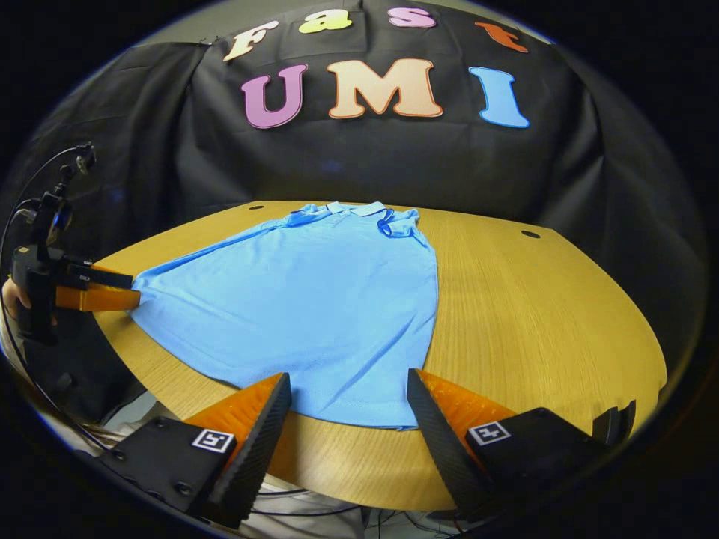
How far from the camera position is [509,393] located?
0.131 metres

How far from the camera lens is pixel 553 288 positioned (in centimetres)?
26.8

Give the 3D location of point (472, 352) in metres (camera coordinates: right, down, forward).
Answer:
(0.097, 0.078, 0.176)

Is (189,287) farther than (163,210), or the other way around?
(163,210)

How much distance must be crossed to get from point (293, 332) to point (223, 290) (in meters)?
0.130

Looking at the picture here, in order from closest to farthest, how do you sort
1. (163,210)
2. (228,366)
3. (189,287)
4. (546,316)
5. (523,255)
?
(228,366), (546,316), (189,287), (523,255), (163,210)

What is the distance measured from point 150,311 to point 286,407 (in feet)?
0.774

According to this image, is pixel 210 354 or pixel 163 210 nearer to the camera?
pixel 210 354

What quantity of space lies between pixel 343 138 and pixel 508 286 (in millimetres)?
683

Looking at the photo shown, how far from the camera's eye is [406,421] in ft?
0.394

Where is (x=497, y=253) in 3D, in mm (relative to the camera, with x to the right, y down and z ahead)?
(248, -34, 381)

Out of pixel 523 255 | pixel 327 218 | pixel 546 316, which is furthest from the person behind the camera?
pixel 327 218

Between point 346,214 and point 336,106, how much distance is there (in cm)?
44.3

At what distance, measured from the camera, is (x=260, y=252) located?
377mm

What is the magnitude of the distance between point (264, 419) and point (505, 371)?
177mm

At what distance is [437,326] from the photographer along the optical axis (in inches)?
8.32

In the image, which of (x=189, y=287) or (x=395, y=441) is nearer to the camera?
(x=395, y=441)

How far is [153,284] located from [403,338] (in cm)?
35.3

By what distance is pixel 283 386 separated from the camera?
0.123 metres

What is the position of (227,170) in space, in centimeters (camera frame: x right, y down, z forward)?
(-53.8, -47.2, 80.7)

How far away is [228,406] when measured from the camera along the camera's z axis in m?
0.089

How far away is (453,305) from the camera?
0.242 meters

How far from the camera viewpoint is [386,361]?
0.570ft
